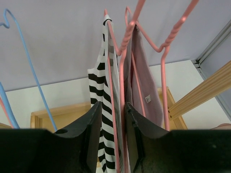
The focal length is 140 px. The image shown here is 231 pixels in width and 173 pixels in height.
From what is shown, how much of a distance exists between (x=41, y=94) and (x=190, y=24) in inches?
26.90

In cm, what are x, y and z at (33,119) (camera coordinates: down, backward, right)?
(11.7, -51.0, -30.2)

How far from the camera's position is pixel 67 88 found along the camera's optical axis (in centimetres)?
64.3

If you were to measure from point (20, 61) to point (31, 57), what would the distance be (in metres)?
0.041

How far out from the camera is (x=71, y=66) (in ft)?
1.911

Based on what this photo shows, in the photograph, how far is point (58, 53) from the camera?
1.646 ft

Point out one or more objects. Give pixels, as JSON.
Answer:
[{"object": "pink hanger", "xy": [109, 64]}]

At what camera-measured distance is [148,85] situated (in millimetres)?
244

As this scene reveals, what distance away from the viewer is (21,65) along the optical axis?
1.662 feet

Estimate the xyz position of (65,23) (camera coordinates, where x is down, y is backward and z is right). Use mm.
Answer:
(-189, -412, -148)

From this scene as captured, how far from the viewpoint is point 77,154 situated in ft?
0.173

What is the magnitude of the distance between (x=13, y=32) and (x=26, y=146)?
0.482 metres

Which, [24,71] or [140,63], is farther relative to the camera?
[24,71]

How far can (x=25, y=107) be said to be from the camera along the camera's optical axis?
58.3 cm

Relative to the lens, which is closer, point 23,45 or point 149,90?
point 149,90

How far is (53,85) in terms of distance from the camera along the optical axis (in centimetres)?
64.5

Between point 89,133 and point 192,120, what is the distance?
2.126ft

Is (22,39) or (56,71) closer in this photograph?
(22,39)
